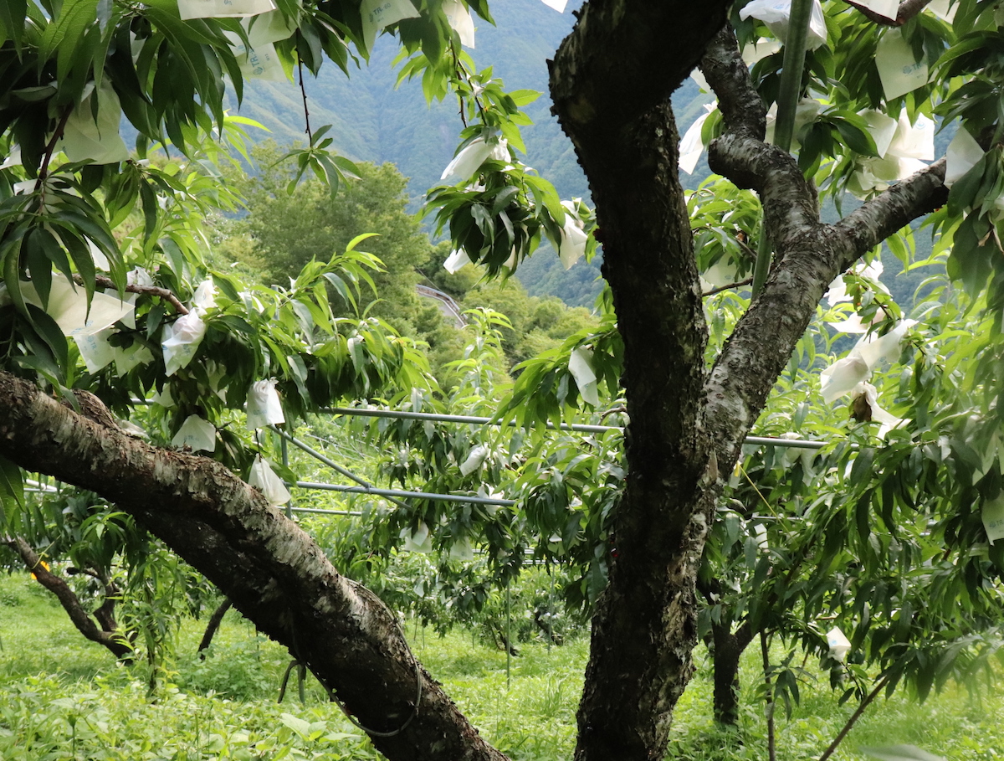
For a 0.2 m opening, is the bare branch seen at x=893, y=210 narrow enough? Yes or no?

Yes

